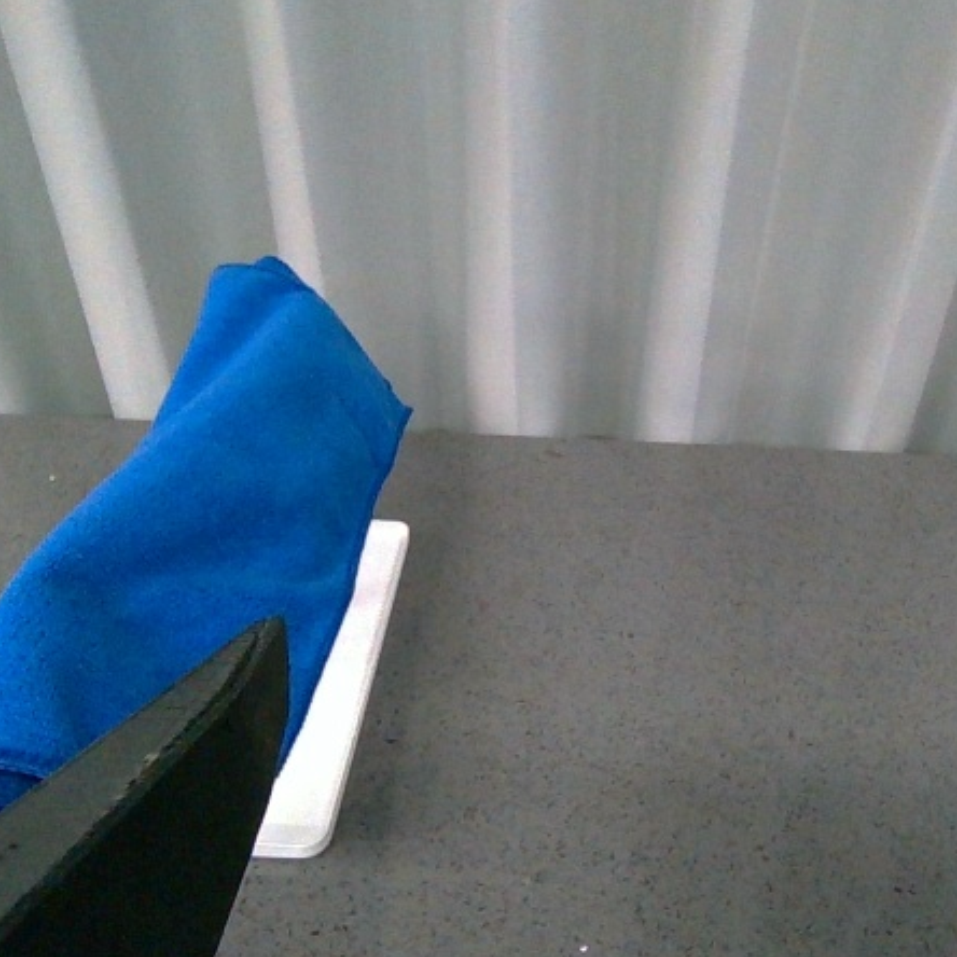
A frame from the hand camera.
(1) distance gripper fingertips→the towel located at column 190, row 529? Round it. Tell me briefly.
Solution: About 26 cm.
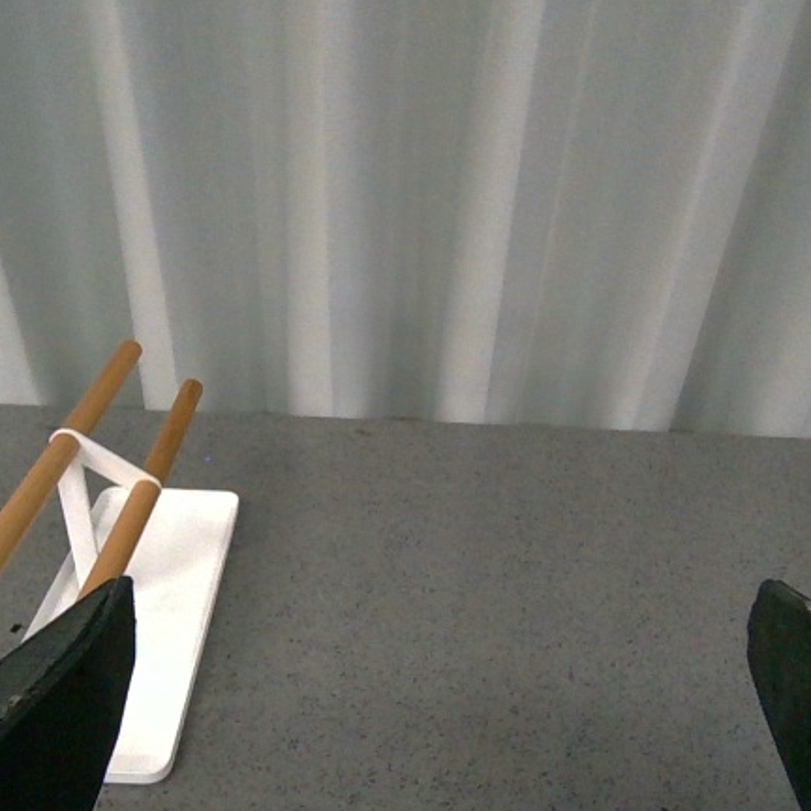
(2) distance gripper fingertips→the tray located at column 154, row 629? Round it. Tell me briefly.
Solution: About 39 cm.
